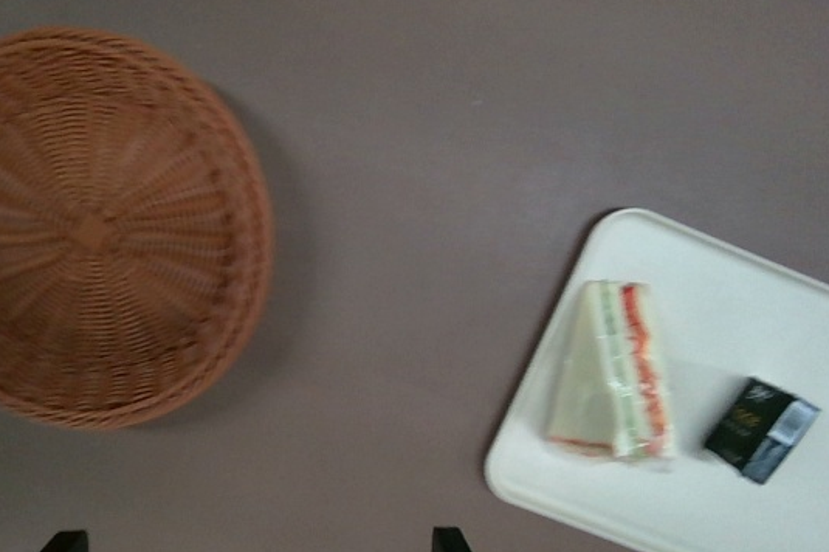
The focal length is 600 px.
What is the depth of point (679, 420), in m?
0.50
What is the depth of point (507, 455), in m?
0.51
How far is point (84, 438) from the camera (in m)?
0.52
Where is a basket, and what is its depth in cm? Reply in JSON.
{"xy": [79, 225], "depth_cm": 47.5}
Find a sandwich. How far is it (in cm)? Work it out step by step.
Pixel: (614, 388)
Edges: (609, 281), (609, 458)
Size in the image = 458 − 281 = 177 px
Actual size ≈ 13.5 cm
Depth = focal length × actual size ÷ size in the image = 600 × 13.5 ÷ 177 = 45.8 cm
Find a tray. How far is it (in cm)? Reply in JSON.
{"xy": [713, 521], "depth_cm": 51.5}
